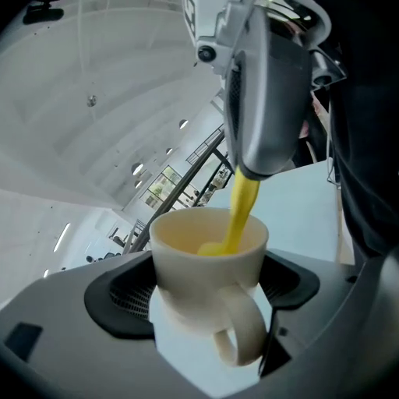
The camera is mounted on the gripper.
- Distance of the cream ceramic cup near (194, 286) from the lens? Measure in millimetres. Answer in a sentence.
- Seen from the camera, the cream ceramic cup near (194, 286) lies at a depth of 49 millimetres.
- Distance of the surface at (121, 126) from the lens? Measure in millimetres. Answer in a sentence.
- Seen from the camera, the surface at (121, 126) lies at a depth of 3070 millimetres.
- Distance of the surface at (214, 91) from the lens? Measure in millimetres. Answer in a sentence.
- Seen from the camera, the surface at (214, 91) lies at a depth of 3712 millimetres.
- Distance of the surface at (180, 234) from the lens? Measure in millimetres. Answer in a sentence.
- Seen from the camera, the surface at (180, 234) lies at a depth of 95 millimetres.
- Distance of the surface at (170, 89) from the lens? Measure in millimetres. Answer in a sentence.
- Seen from the camera, the surface at (170, 89) lies at a depth of 3361 millimetres.
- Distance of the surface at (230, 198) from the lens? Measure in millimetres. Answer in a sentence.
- Seen from the camera, the surface at (230, 198) lies at a depth of 706 millimetres.
